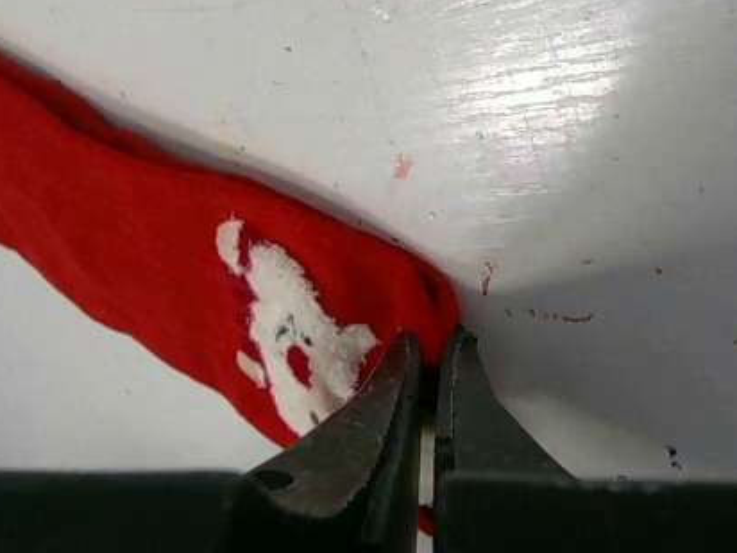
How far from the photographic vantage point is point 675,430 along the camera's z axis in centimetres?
13.0

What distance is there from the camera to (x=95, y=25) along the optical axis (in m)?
0.163

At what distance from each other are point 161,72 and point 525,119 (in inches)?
3.44

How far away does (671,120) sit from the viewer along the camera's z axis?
3.77 inches

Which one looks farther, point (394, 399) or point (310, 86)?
point (310, 86)

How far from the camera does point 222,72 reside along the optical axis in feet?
0.484

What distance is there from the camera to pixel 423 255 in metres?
0.144

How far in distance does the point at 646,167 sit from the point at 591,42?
21 mm

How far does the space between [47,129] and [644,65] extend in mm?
151

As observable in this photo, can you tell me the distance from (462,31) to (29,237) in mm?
169

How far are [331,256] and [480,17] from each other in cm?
6.4

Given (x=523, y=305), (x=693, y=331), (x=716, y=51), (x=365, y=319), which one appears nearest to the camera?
(x=716, y=51)

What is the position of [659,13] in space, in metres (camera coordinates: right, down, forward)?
(0.039, -0.035, 0.088)

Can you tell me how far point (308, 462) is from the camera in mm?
83

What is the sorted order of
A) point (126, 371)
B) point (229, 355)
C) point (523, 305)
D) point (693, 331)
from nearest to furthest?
point (693, 331) → point (523, 305) → point (229, 355) → point (126, 371)

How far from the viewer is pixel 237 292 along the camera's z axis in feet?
0.587

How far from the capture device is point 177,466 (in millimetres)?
315

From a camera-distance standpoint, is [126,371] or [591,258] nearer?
[591,258]

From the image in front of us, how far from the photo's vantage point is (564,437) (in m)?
0.151

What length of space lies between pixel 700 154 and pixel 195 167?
0.376 ft

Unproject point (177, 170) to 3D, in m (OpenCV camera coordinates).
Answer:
(-0.043, -0.024, 0.169)

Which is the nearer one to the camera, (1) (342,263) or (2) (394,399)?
(2) (394,399)

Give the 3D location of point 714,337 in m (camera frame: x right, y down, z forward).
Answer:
(0.058, 0.010, 0.113)
